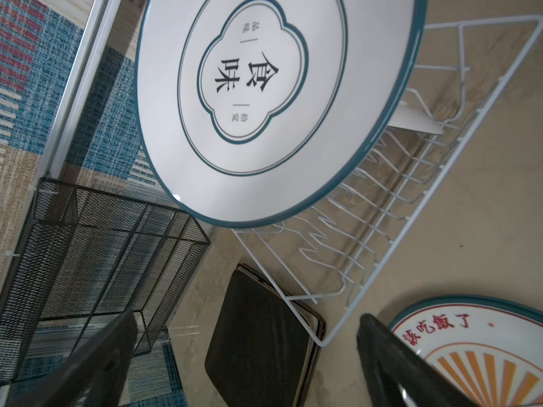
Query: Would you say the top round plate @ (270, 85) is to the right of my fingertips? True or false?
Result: true
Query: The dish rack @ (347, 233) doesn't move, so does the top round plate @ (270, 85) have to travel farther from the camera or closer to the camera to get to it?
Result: farther
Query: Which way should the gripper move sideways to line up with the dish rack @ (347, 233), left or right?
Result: right
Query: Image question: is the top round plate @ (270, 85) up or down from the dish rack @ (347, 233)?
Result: up
